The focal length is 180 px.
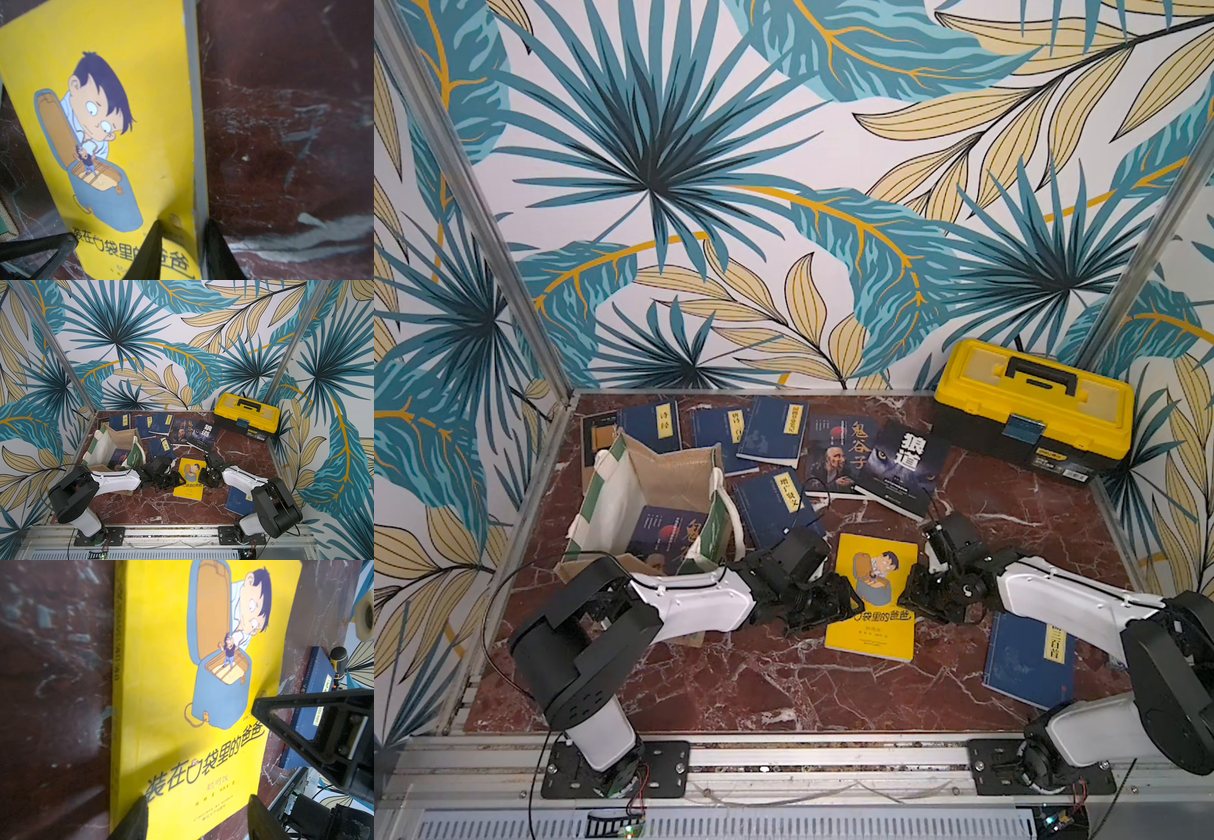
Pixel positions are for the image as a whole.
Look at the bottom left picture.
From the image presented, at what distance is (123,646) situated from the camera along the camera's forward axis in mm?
81

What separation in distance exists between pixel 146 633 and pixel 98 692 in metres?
0.03

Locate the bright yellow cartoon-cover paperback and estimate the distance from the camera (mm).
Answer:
(164,682), 95 mm

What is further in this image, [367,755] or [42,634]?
[367,755]

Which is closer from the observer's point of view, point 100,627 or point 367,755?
point 100,627

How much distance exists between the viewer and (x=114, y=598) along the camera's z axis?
81 millimetres

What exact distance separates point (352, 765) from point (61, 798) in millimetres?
166

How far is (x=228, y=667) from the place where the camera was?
0.400 feet

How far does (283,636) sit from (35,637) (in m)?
0.18

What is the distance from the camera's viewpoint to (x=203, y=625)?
0.10m

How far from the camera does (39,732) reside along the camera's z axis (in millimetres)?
74

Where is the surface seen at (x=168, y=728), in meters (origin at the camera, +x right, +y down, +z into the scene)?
(-0.010, 0.016, 0.103)

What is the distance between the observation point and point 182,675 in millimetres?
101

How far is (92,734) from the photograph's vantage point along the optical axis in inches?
3.42

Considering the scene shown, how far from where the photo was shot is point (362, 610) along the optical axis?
0.13 meters

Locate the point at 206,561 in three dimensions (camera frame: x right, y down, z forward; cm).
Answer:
(1.1, -6.9, 9.5)

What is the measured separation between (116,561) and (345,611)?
47.6 cm

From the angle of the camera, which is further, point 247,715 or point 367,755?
point 247,715
